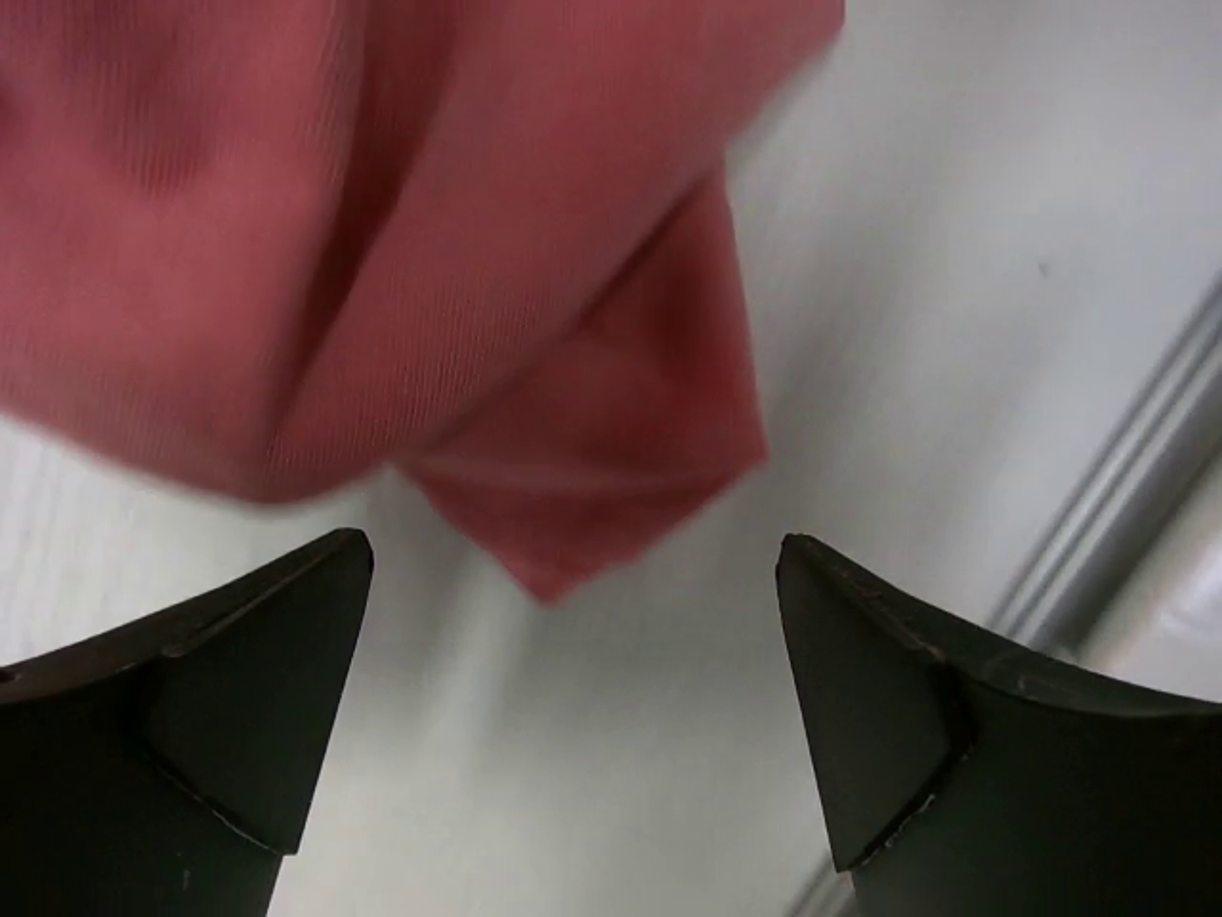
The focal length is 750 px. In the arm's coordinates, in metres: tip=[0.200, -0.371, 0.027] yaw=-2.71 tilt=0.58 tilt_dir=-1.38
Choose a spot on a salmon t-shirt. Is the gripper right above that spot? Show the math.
Salmon t-shirt: at (478, 251)
Spot straight below the gripper: (562, 522)
Gap right in the picture ≈ -0.014 m
Gap up in the picture ≈ 0.057 m
Picture right, in the arm's axes = (cos(yaw), sin(yaw)) = (cos(-2.71), sin(-2.71)) = (-0.908, -0.418)
Picture up, in the arm's axes = (-sin(yaw), cos(yaw)) = (0.418, -0.908)
Move = gap right × picture right + gap up × picture up = -0.014 × (-0.908, -0.418) + 0.057 × (0.418, -0.908) = (0.037, -0.046) m
New position = tip + move = (0.200, -0.371) + (0.037, -0.046) = (0.237, -0.417) m
Distance to move = √(0.037² + (-0.046)²) = 0.059 m
Lined up (within 0.02 m)? 0.059 ≥ 0.02, so no
